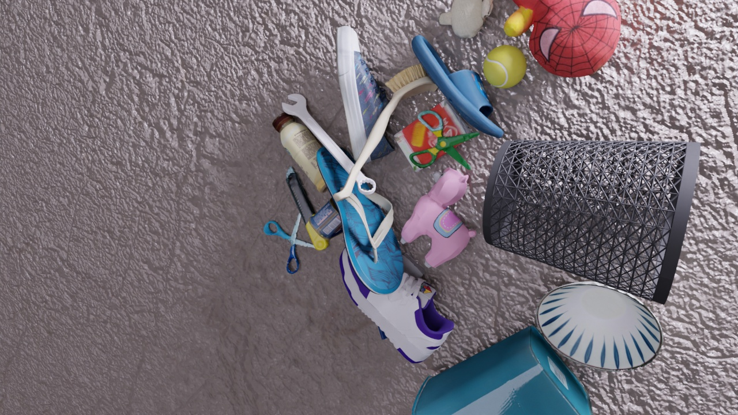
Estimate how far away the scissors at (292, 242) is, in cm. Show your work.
Edges: (268, 221), (297, 271)
True size across the view ≈ 11.6 cm
Apparent size = √((297 − 268)² + (271 − 221)²) = 58 px
Focal length ≈ 530 px
Depth = focal length × true size / apparent size = 530 × 11.6 / 58 = 106.0 cm
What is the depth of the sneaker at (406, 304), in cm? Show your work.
Edges: (344, 248), (441, 345)
True size across the view ≈ 24.0 cm
Apparent size = √((441 − 344)² + (345 − 248)²) = 137 px
Depth = focal length × true size / apparent size = 530 × 24.0 / 137 = 92.8 cm
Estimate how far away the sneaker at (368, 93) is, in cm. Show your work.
Edges: (350, 26), (375, 159)
True size across the view ≈ 23.5 cm
Apparent size = √((375 − 350)² + (159 − 26)²) = 135 px
Depth = focal length × true size / apparent size = 530 × 23.5 / 135 = 92.3 cm
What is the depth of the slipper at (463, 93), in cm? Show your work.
Edges: (418, 35), (500, 138)
True size across the view ≈ 20.8 cm
Apparent size = √((500 − 418)² + (138 − 35)²) = 132 px
Depth = focal length × true size / apparent size = 530 × 20.8 / 132 = 83.5 cm
